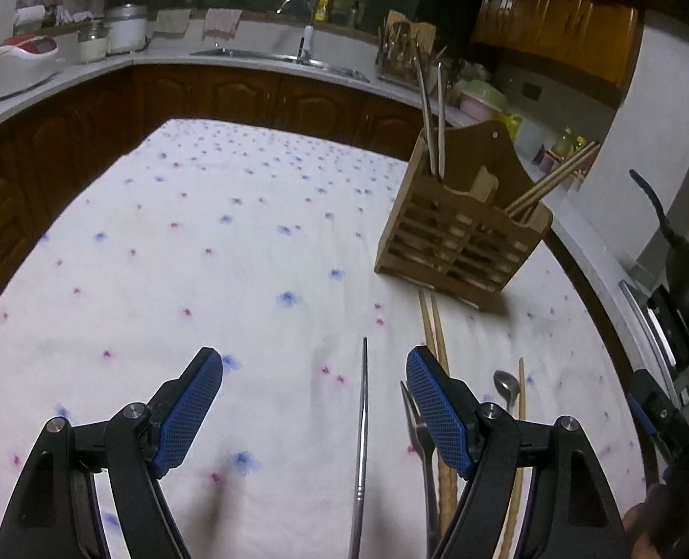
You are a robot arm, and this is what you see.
Is the separation between the metal chopstick at <361, 444> and the camera under 100 mm? True or false? False
Does the gap between the lens and the fork at <416, 434> exceed 400 mm? True or false? False
depth of the spot at pixel <99, 329> 168 mm
Could you estimate how much farther the spot at pixel <367, 170> is from the camera than the single wooden chopstick at <520, 390>? 233 mm
How much distance separates the camera from the flowered tablecloth at <208, 263>? 249 mm
how much farther is the white counter at <248, 60> compared to the slatted wooden utensil holder at <461, 238> 674 mm
